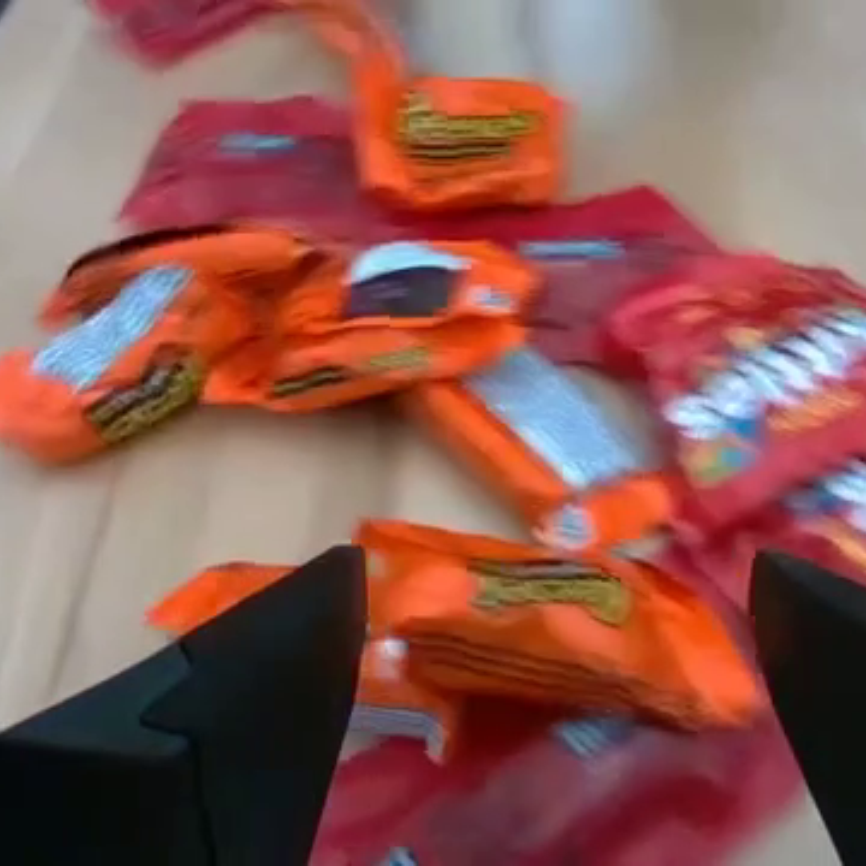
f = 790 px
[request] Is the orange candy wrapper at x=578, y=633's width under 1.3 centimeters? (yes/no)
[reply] no
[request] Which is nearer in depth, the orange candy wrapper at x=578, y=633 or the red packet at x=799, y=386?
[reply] the orange candy wrapper
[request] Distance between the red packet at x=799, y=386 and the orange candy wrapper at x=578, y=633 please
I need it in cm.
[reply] 7.1 centimeters
